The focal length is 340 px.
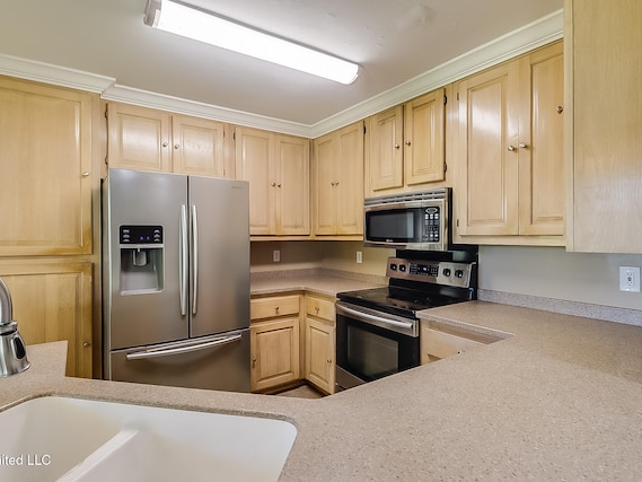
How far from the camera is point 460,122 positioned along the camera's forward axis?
199 centimetres

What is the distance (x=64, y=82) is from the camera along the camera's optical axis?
2066mm

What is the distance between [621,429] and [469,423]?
0.30m

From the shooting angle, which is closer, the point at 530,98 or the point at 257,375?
the point at 530,98

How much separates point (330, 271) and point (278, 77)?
1936mm

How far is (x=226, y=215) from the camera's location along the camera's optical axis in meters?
2.30

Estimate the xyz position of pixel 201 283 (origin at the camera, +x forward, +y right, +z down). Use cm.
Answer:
(219, -77, 28)

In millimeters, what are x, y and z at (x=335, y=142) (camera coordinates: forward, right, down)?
(2957, 125, -850)

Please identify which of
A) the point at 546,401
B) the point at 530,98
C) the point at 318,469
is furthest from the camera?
the point at 530,98

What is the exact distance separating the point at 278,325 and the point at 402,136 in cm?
169

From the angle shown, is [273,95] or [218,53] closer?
[218,53]

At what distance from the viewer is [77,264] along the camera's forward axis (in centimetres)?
212

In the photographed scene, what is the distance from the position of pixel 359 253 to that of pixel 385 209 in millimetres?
817

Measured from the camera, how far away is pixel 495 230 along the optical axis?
6.04 feet

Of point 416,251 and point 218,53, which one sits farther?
point 416,251

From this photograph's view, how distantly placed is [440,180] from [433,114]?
1.35 ft

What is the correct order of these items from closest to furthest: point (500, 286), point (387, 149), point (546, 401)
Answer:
point (546, 401), point (500, 286), point (387, 149)

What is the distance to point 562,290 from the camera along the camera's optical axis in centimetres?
181

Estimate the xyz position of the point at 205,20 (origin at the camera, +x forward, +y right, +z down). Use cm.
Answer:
(149, -51, -97)

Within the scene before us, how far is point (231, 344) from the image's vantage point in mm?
2313

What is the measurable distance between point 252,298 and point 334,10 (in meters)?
1.89

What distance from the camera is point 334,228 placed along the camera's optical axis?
2.96 meters

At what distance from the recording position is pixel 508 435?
2.27 feet
